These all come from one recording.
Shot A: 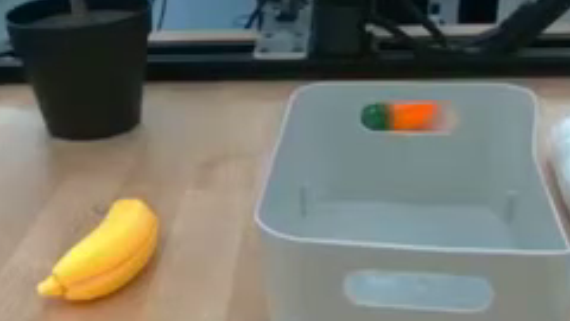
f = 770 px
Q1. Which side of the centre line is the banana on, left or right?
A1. Left.

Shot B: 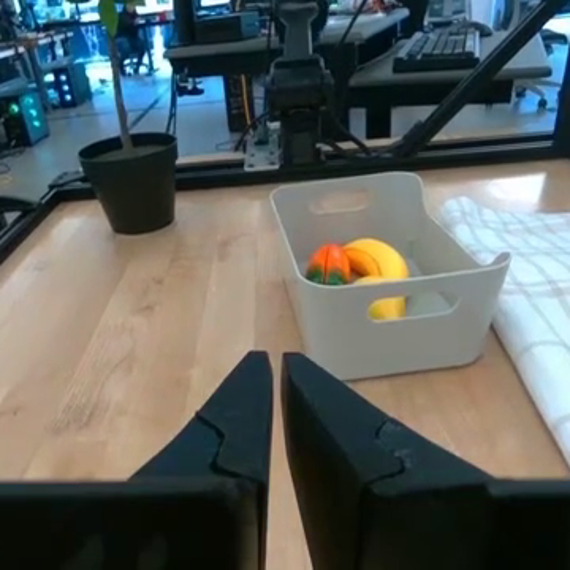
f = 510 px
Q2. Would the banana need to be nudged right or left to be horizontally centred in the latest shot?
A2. Left.

